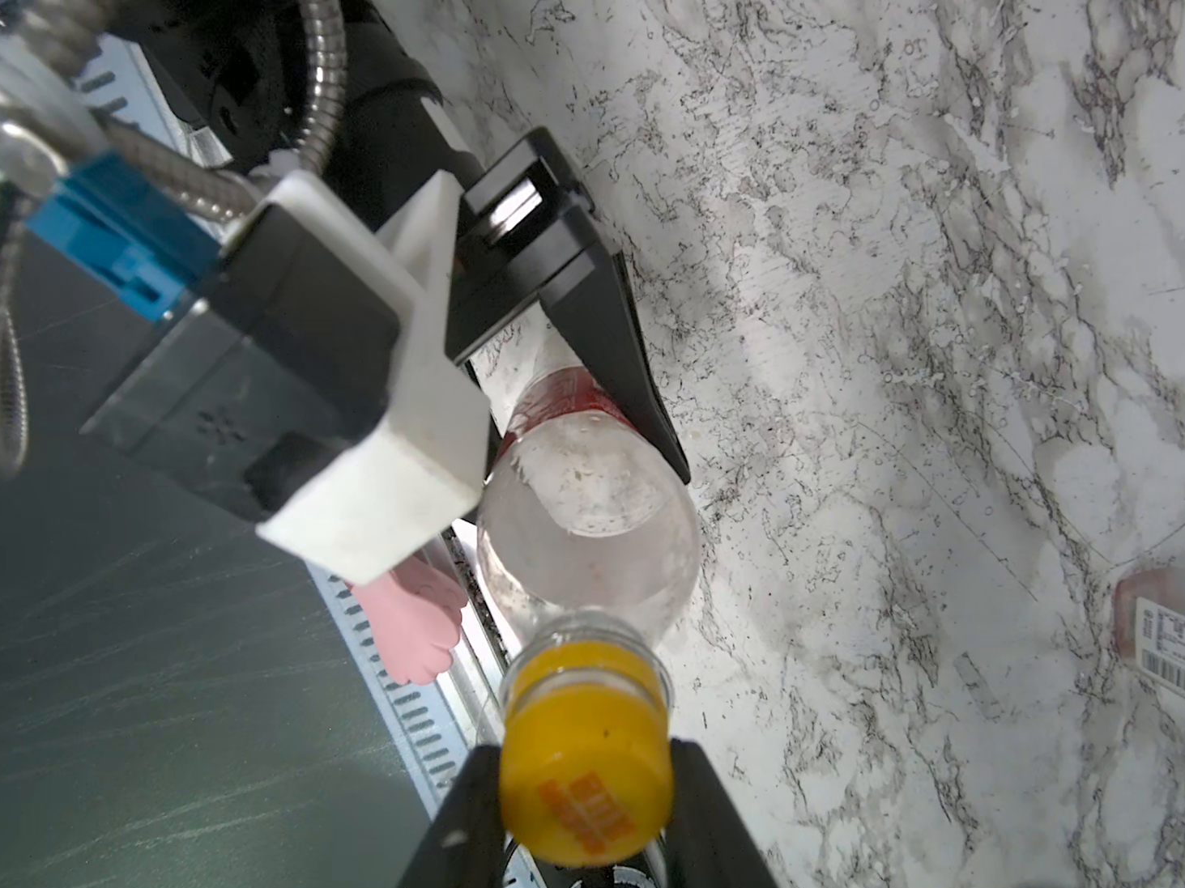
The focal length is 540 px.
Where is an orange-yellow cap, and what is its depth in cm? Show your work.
Position in the image: (587, 746)
Endpoints: (501, 758), (668, 748)
Size in the image = sqrt((668 - 501)^2 + (758 - 748)^2) = 167 px
Actual size: about 2.5 cm
Depth = focal length * actual size / size in the image = 540 * 2.5 / 167 = 8.1 cm
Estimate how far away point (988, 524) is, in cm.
34.8
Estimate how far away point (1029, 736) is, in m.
0.385
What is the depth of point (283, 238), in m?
0.075
